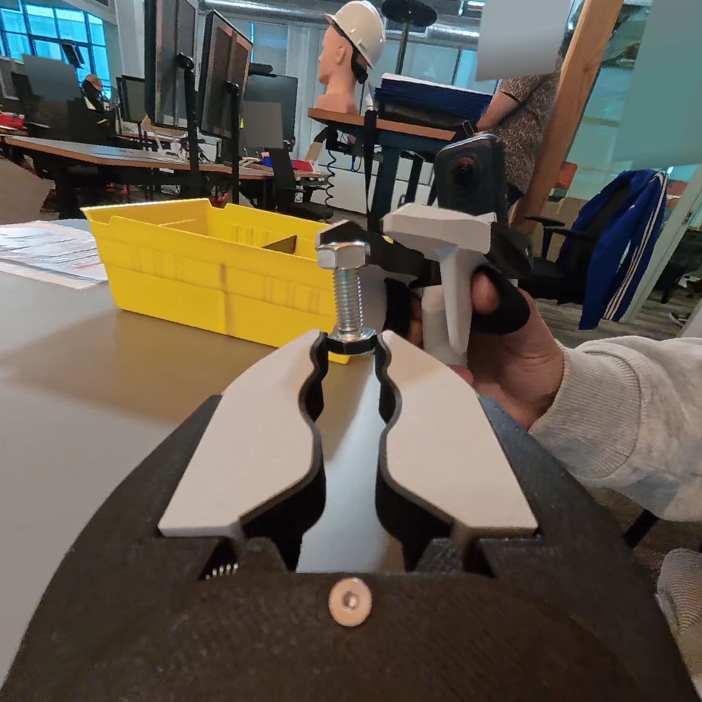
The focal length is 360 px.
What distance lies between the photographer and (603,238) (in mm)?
1684

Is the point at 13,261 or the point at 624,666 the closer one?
the point at 624,666

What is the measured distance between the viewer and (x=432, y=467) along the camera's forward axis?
0.074m

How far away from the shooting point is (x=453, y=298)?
0.151 metres

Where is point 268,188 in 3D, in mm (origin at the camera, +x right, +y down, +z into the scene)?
(-937, -1862, 4170)

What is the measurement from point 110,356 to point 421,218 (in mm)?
310

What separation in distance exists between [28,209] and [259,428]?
9.811 ft

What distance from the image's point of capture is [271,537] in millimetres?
67

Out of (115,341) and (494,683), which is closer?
(494,683)

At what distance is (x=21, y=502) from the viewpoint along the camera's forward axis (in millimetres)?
190

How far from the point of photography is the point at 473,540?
2.42 inches

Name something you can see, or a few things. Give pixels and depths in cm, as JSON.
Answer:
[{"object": "bolt", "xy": [347, 296], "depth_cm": 12.8}, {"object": "yellow bin", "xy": [188, 264], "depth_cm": 34.6}, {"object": "nut", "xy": [350, 345], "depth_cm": 13.2}]

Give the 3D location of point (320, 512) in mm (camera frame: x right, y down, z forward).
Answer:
(-7, 36, 79)

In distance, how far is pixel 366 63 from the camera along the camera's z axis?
1.480 m

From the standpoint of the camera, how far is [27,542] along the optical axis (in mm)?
173

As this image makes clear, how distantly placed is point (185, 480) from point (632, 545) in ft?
3.603

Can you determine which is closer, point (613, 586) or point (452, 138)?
point (613, 586)

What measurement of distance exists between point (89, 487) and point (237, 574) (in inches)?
7.96
